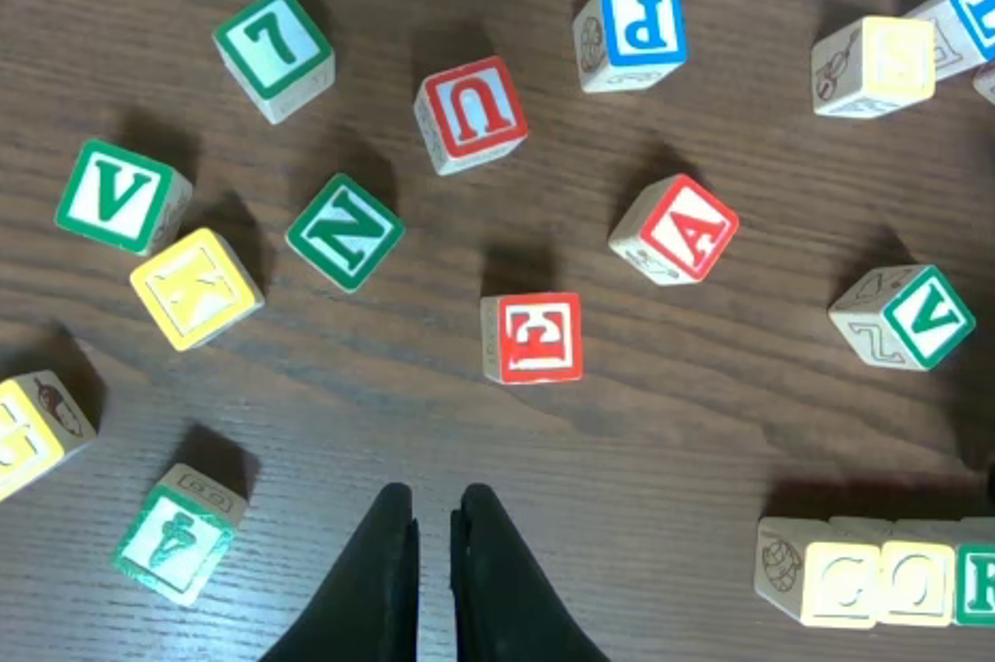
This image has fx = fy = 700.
Any idea how wide the cropped cube near x=180, y=537 is in millimetres? Leave out the unit.
29
What gripper opening do I need for the green picture cube near x=346, y=231 in millimetres? Leave out the unit.
30
Distance, the cropped cube near x=180, y=537 to the green picture cube near x=346, y=231 in millimetres? Leave out the unit.
111
Give me the depth of the green picture cube near x=346, y=231. Use millimetres. Leave out the unit.
230
Distance of the cropped cube near x=180, y=537 from the lens in millimetres? Leave out the unit.
220
